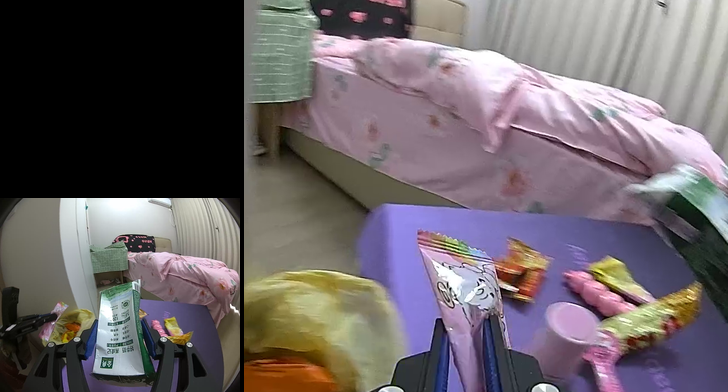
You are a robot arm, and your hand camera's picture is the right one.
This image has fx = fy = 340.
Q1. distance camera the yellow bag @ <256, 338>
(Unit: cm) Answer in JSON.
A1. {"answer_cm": 24.6}

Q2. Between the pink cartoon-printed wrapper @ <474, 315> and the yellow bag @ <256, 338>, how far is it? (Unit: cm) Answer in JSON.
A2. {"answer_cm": 26.2}

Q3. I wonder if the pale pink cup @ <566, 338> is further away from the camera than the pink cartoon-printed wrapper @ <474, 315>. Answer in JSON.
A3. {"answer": true}

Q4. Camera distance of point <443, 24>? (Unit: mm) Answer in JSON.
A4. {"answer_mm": 2381}

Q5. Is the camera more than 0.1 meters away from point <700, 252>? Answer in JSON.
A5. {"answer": true}

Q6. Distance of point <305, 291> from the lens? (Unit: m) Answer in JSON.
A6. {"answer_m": 0.271}

